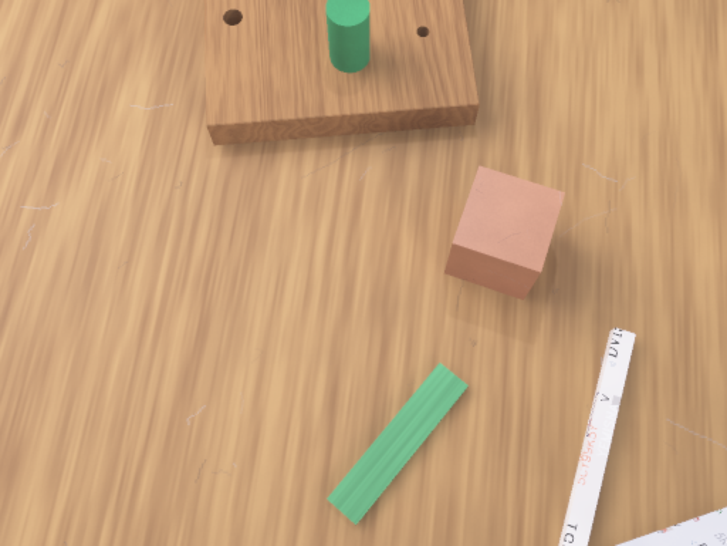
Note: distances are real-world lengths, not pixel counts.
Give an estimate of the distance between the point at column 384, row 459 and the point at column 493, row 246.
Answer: about 101 mm
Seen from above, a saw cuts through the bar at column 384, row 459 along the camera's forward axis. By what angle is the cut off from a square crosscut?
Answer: about 50 deg
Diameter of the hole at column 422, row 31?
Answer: about 6 mm
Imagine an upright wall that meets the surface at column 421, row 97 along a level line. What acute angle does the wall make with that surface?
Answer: about 90 deg
